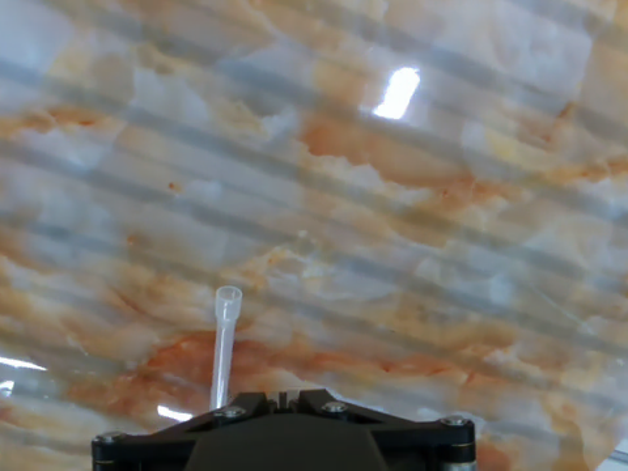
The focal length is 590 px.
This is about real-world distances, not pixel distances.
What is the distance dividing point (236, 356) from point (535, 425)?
0.213 metres

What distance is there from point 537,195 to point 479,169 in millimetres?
38

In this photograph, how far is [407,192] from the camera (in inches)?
12.84

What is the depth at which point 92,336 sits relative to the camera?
0.358 metres

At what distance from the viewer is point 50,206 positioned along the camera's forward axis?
31.6cm

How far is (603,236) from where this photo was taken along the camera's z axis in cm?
34.6

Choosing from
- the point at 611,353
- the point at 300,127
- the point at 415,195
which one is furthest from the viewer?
the point at 611,353

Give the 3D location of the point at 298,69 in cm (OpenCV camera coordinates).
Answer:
(-0.7, -8.1, 29.2)

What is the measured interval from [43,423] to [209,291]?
0.509ft

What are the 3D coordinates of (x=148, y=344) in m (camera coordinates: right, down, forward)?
(-0.103, 0.068, 0.363)

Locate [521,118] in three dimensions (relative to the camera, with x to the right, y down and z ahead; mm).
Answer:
(106, -60, 311)

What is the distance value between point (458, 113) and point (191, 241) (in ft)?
0.523

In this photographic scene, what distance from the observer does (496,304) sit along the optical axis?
36.4cm

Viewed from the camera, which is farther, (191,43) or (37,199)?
(37,199)

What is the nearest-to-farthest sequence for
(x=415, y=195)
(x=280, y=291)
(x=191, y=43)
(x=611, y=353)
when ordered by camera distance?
(x=191, y=43), (x=415, y=195), (x=280, y=291), (x=611, y=353)

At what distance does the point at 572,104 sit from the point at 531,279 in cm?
10.5

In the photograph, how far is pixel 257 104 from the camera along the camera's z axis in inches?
11.74

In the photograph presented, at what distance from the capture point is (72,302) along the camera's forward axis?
34.5cm

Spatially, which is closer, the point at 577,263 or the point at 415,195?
the point at 415,195

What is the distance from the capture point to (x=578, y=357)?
0.386 metres

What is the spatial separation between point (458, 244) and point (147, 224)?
17.7 cm

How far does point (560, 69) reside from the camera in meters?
0.300

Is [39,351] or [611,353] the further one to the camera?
[611,353]
